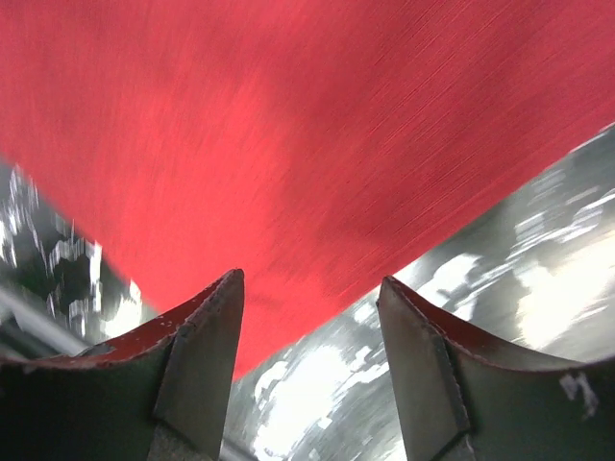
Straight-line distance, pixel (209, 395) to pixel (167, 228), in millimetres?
138 millimetres
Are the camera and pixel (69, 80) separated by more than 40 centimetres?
No
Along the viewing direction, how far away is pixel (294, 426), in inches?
9.6 inches
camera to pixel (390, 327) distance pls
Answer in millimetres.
127 millimetres
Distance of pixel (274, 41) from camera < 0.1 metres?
No
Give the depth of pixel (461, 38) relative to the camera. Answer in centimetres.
14.3 centimetres
